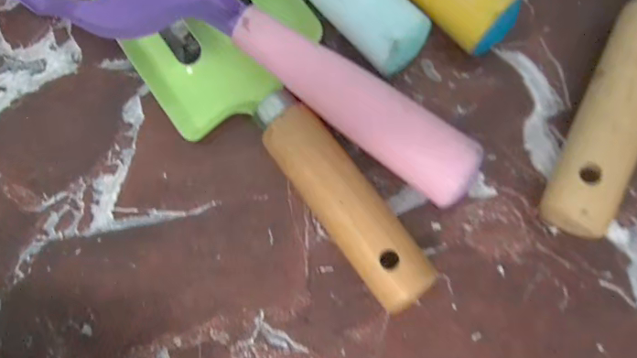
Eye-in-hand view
Q: The pink handle at (389, 125), length end to end?
A: About 10.2 cm.
